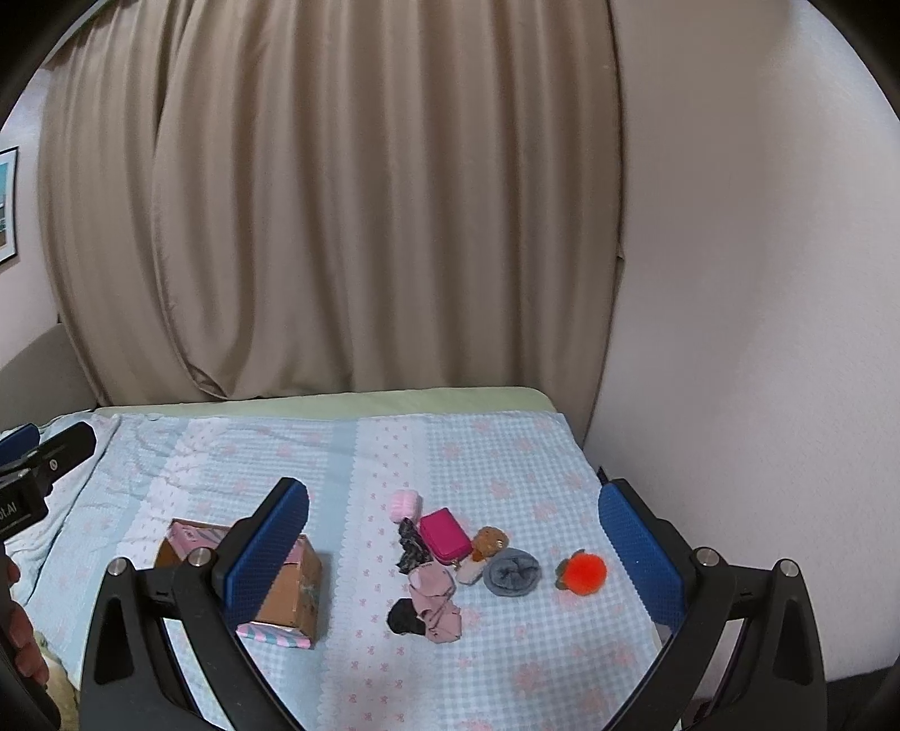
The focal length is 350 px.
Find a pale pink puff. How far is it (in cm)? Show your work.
Position in the image: (405, 504)
Endpoints: (387, 506), (422, 506)
Span in pixels = 422 - 387 = 35 px
True span ~ 6.7 cm
Distance = focal length * true span / span in pixels = 350 * 6.7 / 35 = 67.0 cm
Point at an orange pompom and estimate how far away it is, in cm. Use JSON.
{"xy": [584, 573], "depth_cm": 47.1}
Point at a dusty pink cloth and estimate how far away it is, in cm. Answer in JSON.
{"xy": [434, 602], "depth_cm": 47.5}
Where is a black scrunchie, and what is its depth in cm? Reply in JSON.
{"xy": [403, 615], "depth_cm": 46.0}
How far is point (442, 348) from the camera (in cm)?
100.5
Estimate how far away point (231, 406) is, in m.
0.973
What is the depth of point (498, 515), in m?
0.647
